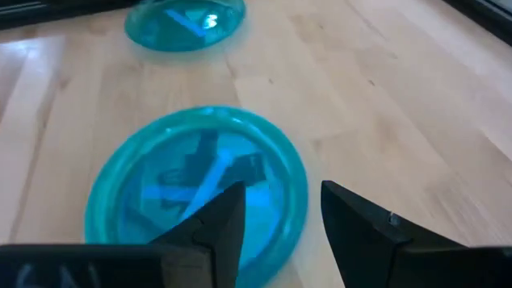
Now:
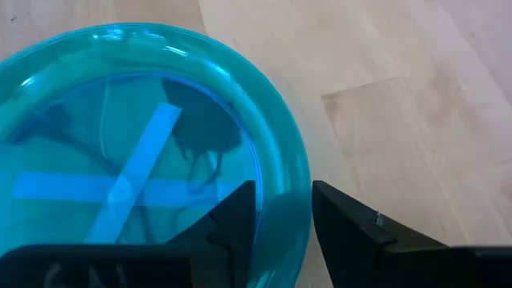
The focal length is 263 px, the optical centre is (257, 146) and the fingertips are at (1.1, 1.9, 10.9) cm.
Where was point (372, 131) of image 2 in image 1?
[343, 160]
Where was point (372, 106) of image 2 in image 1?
[341, 144]
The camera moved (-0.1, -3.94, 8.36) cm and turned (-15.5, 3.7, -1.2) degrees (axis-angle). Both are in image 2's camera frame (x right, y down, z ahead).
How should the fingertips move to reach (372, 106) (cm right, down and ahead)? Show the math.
Same point in image 1: (341, 144)
Lens distortion: small
Corrected for the turn = (341, 144) rotated by (15.5, -3.7, 1.2) degrees = (326, 73)
Disparity in x = 326 - 372 = -46 px
Pixels from centre = 326 - 257 = 69 px
Depth = (focal length * move right - pixels from centre * move ahead) / disparity = (263 * (-0.1) - 69 * 8.36) / (-46) = (-26.3 - 576.84) / (-46) = -603.14 / (-46) = 13.1 cm
Right of the camera = (x - centre x) * depth / focal length = (372 - 257) * 13.1 / 263 = 5.7 cm
Down from the camera = (y - centre y) * depth / focal length = (106 - 146) * 13.1 / 263 = -2.0 cm
Offset = (right, down, depth) - fingertips = (5.7, -2.0, 13.1) - (1.1, 1.9, 10.9) = (4.6, -3.9, 2.2) cm
If I closed now, would that point be between the fingertips? no
